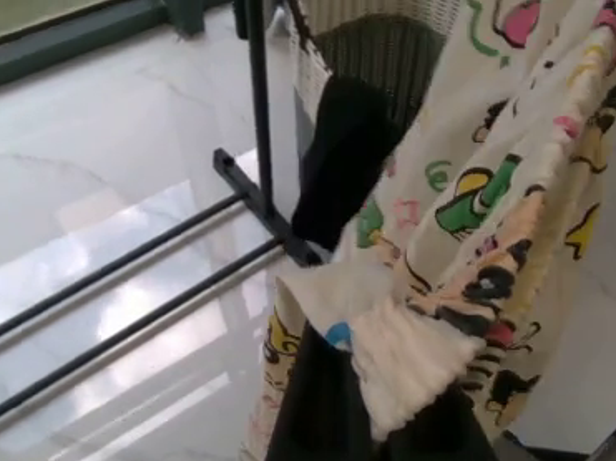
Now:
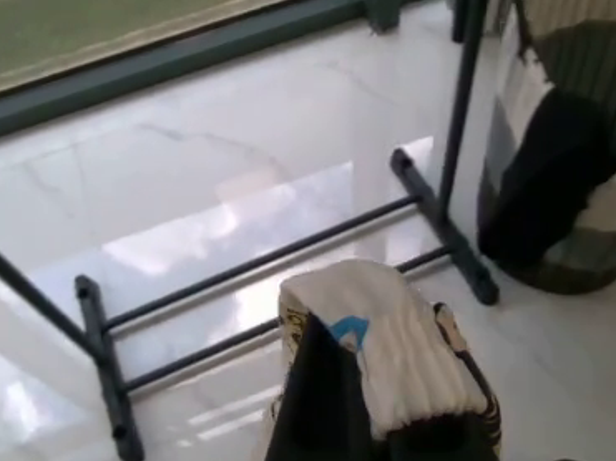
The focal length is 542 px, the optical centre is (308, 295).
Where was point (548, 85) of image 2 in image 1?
[329, 72]
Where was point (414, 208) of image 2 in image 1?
[242, 204]
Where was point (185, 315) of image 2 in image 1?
[14, 349]
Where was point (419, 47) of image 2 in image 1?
[226, 49]
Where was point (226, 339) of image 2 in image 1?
[64, 365]
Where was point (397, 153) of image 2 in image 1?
[218, 153]
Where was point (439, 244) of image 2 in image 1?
[270, 236]
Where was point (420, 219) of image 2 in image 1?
[250, 215]
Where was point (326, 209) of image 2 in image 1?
[154, 217]
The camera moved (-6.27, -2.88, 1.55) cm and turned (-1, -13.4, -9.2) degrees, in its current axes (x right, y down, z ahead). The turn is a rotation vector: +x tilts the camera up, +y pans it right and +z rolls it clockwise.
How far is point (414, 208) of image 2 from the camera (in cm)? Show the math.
In image 1: (242, 204)
Lens distortion: small
Without the rotation = (242, 204) rotated by (1, 13.4, 9.2) degrees = (385, 195)
Parallax in x = 385 - 414 = -29 px
Pixels from centre = 385 - 308 = 77 px
Depth = (focal length * move right - pixels from centre * move ahead) / parallax = (542 * (-6.27) - 77 * 1.55) / (-29) = (-3398.34 - 119.35) / (-29) = -3517.69 / (-29) = 121.3 cm
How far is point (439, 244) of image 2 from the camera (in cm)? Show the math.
In image 1: (270, 236)
Lens distortion: small
Without the rotation = (270, 236) rotated by (1, 13.4, 9.2) degrees = (408, 230)
Parallax in x = 408 - 439 = -31 px
Pixels from centre = 408 - 308 = 100 px
Depth = (focal length * move right - pixels from centre * move ahead) / parallax = (542 * (-6.27) - 100 * 1.55) / (-31) = (-3398.34 - 155) / (-31) = -3553.34 / (-31) = 114.6 cm
